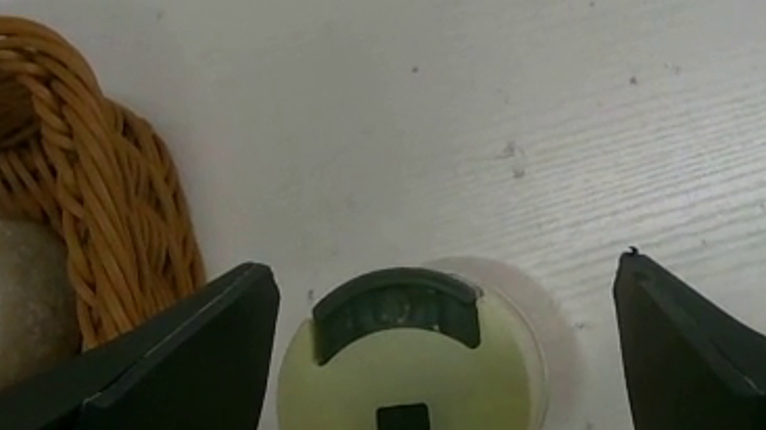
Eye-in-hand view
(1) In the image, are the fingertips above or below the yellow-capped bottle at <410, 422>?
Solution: Above.
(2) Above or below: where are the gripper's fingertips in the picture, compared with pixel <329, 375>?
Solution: Above.
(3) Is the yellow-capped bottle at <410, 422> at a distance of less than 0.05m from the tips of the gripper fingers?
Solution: Yes.
